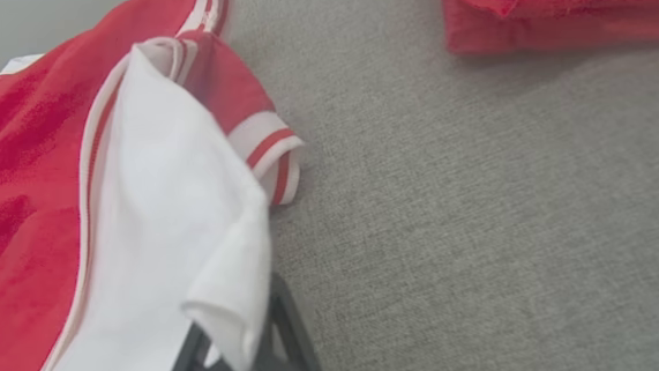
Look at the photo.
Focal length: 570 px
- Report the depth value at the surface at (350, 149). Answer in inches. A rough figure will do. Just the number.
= 8
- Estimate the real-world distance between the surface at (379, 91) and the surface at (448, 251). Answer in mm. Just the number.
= 74
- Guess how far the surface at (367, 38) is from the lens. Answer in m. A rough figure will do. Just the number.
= 0.24
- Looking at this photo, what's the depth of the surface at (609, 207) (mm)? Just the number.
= 157
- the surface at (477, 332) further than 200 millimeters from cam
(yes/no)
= No
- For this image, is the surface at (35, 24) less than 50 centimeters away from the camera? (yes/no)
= No
